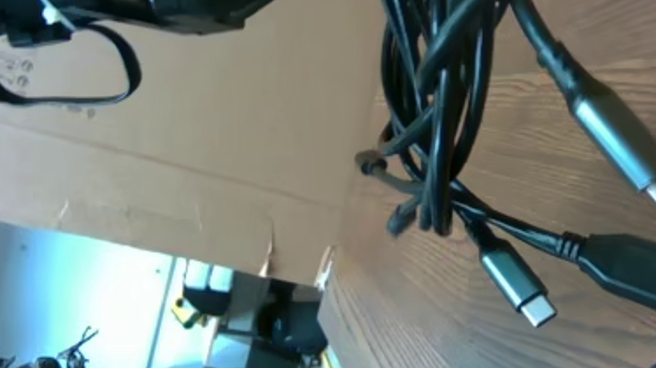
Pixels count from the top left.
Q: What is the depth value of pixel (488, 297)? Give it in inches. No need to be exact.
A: Around 19 inches
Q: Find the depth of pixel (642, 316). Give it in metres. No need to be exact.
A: Around 0.33 metres
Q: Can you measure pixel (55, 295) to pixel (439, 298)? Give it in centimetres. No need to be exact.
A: Around 336 centimetres
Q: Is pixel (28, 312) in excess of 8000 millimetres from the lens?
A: No
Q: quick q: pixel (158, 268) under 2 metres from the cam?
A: No
